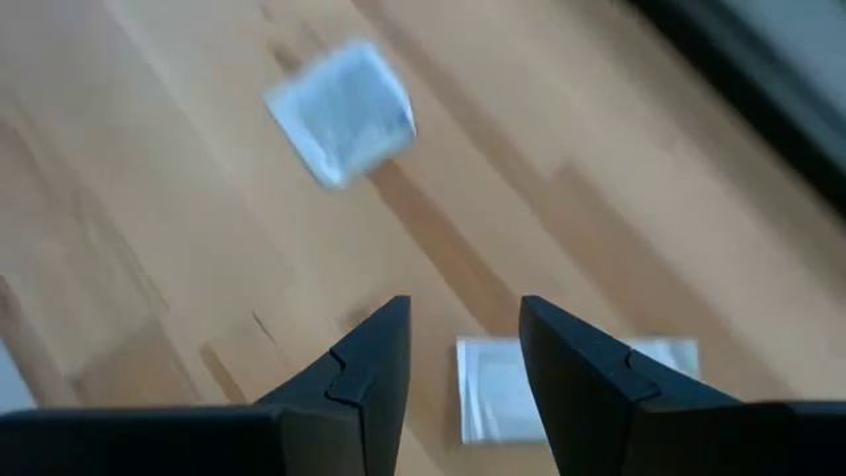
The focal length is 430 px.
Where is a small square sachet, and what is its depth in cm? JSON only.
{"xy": [341, 107], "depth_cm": 18.0}
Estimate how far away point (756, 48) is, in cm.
17.4
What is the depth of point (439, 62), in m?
0.19
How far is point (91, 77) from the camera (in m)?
0.18
